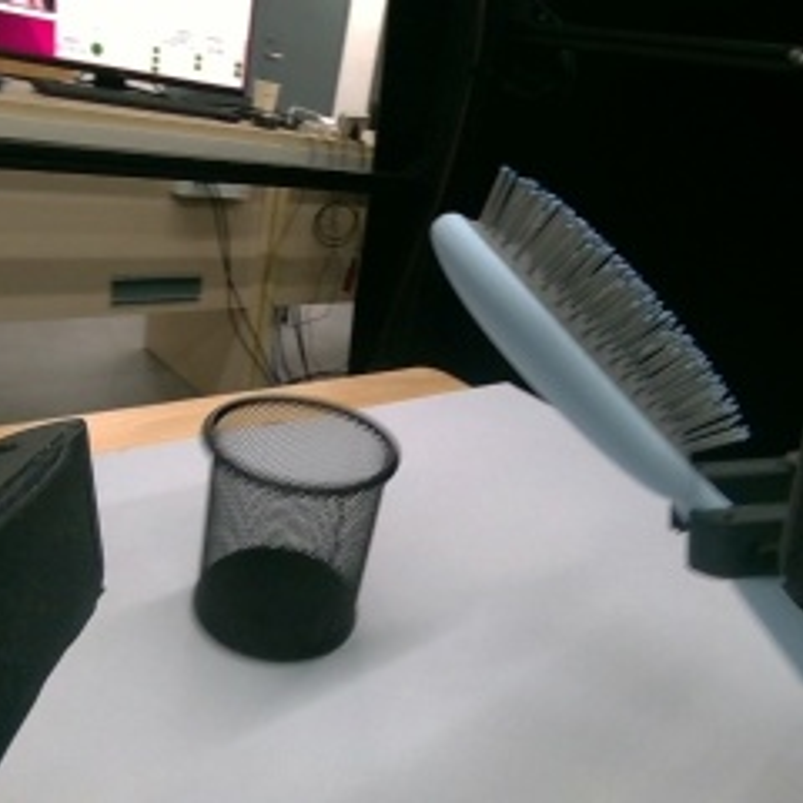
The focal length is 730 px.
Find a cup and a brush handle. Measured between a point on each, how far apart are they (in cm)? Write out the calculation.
Cup: pixel (306, 456), depth: about 35.8 cm
Brush handle: pixel (537, 342), depth: about 20.0 cm
Gap across the image: about 8.7 cm
Depth gap = 35.8 - 20.0 = 15.8 cm
Total distance = sqrt(gap across the image^2 + depth gap^2) = sqrt(8.7^2 + 15.8^2) = 18.0 cm
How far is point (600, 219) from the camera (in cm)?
145.0
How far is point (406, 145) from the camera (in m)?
1.506
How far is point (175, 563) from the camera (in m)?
0.386
